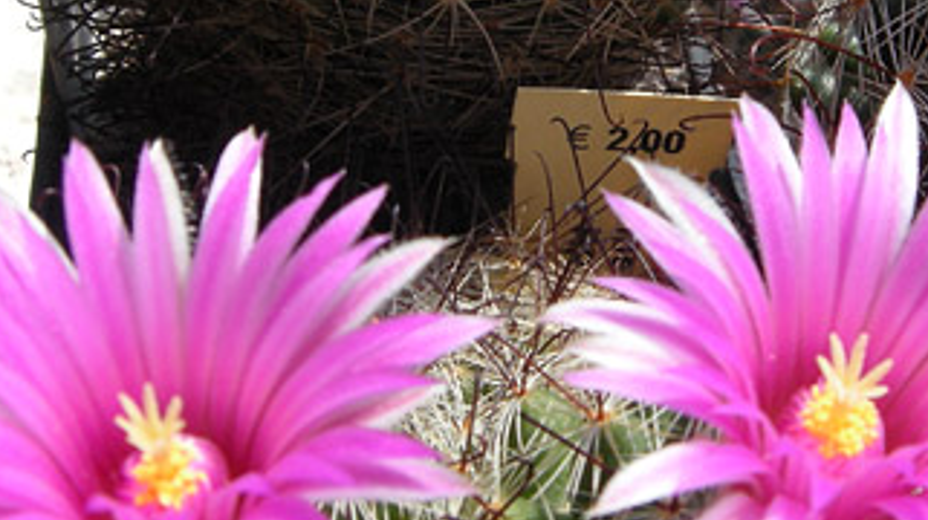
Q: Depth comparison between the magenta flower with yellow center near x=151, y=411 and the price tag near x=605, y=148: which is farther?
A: From the camera's viewpoint, the farther of the magenta flower with yellow center near x=151, y=411 and the price tag near x=605, y=148 is the price tag.
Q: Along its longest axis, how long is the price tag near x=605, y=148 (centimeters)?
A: The estimated length of the price tag near x=605, y=148 is 2.0 cm.
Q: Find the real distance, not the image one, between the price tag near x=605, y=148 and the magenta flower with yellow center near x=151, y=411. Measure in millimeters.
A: Between the price tag near x=605, y=148 and the magenta flower with yellow center near x=151, y=411, the distance is 77 mm.
